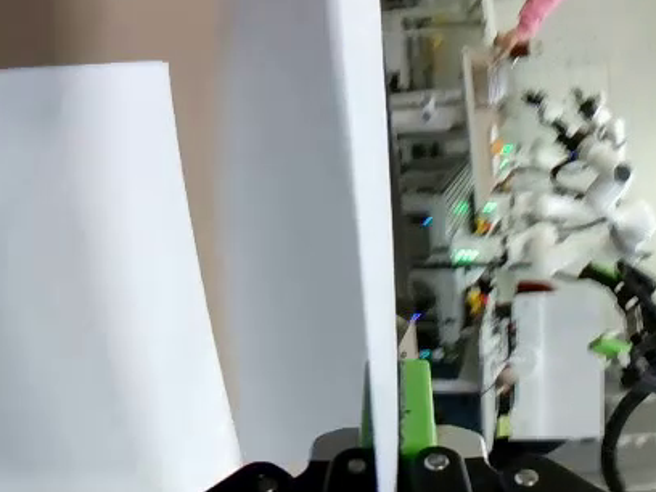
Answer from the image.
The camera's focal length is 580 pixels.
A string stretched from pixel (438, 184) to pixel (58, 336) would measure 2.11m.
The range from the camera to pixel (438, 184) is 2.26m.
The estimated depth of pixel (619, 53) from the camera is 4.52m.
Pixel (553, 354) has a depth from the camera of 2.33m.
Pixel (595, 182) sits 1.72m from the camera.
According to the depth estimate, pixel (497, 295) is 2.65m from the camera.
